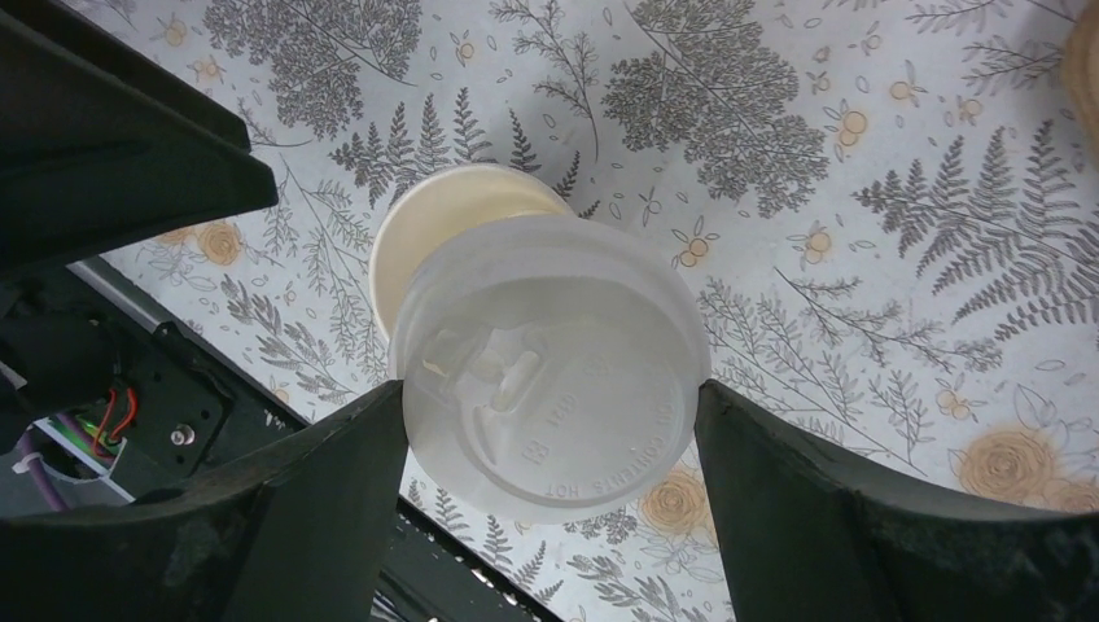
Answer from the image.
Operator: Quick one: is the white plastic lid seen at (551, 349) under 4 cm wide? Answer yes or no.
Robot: No.
